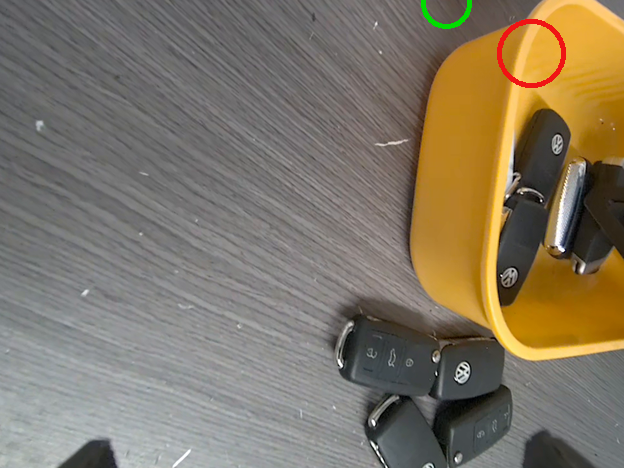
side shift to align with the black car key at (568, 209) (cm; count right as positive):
17.3
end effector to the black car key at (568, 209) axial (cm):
20.7
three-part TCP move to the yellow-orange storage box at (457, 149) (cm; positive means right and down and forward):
6.9, -2.3, 14.0
